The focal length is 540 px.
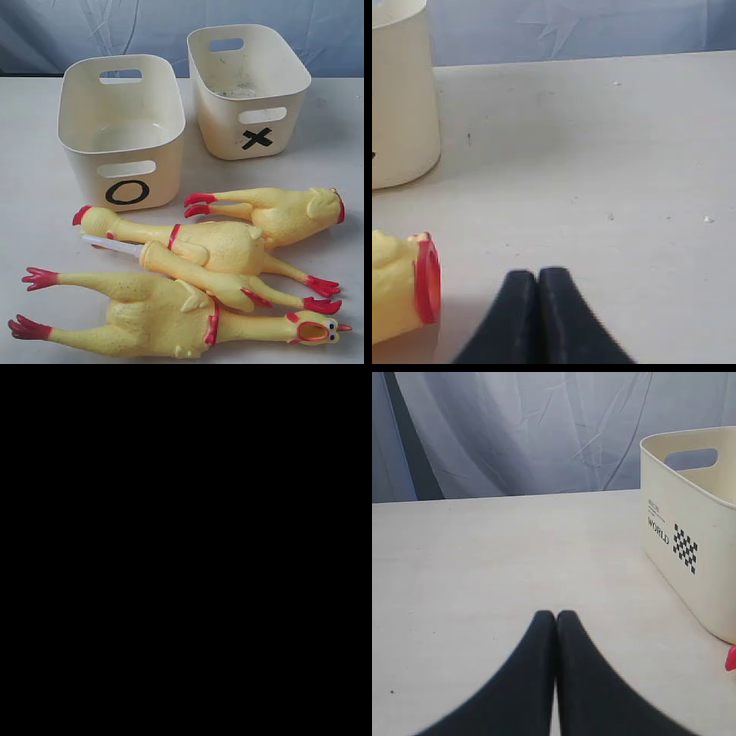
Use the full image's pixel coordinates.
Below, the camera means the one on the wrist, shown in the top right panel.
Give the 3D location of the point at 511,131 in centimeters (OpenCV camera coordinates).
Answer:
(-4.2, -5.0, 53.6)

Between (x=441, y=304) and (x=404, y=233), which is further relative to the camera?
(x=404, y=233)

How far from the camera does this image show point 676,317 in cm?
34.3

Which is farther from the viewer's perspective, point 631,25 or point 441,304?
point 631,25

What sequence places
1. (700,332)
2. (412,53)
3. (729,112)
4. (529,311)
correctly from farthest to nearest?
(729,112), (412,53), (700,332), (529,311)

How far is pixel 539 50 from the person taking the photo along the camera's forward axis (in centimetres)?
79.9

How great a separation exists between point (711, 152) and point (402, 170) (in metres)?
0.270

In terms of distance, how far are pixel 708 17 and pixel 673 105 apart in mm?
261

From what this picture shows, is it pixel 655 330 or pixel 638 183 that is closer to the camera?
pixel 655 330

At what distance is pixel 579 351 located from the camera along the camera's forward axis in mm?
84

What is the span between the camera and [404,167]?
432mm

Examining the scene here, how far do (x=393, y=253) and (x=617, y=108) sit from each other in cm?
33.9

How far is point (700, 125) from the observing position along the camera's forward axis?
534mm

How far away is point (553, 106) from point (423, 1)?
0.196 meters

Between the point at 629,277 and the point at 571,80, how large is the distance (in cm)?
31.5

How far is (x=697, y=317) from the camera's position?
34.2cm

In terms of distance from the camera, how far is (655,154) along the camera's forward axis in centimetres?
49.5

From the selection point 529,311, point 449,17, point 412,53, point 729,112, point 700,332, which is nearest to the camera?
point 529,311

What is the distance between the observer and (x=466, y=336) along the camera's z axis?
332mm

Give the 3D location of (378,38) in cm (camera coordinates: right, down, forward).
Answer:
(-11.7, -9.6, 35.5)

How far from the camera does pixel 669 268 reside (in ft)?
1.237

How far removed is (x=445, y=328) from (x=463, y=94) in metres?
0.334

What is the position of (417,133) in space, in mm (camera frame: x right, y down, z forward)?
(-109, -39, 432)
